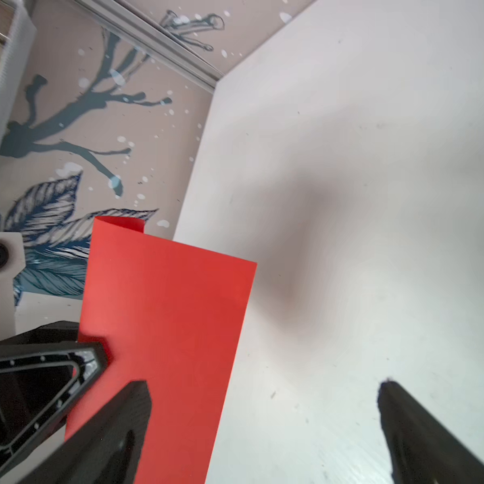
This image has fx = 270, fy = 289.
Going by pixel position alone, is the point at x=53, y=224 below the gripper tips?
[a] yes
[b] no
b
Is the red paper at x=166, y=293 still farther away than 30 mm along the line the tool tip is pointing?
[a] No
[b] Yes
b
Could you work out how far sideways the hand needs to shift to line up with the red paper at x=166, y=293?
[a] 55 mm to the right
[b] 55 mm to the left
b
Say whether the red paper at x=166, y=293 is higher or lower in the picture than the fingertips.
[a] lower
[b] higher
b
